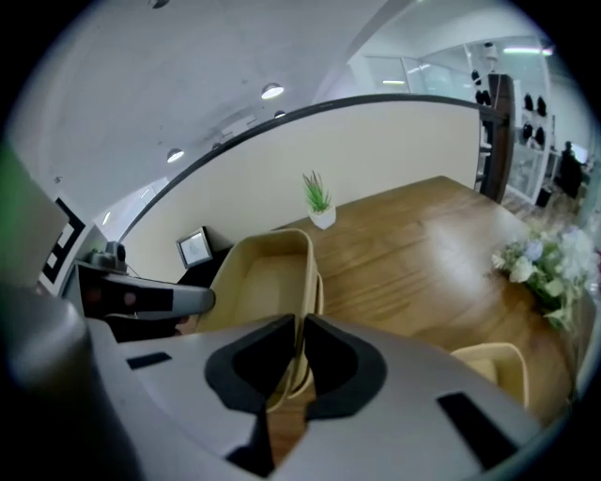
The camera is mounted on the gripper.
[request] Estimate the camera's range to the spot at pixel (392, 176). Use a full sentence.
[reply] Measured from the camera, the spot at pixel (392, 176) is 0.347m away.
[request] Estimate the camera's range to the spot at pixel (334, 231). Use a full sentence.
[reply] Measured from the camera, the spot at pixel (334, 231) is 0.316m away.
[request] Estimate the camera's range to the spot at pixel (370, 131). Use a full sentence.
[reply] Measured from the camera, the spot at pixel (370, 131) is 0.280m away.
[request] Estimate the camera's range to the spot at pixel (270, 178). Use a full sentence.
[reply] Measured from the camera, the spot at pixel (270, 178) is 0.340m away.
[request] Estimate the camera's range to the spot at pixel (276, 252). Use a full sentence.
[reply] Measured from the camera, the spot at pixel (276, 252) is 0.171m away.
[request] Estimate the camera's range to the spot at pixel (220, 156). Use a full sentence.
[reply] Measured from the camera, the spot at pixel (220, 156) is 0.293m away.
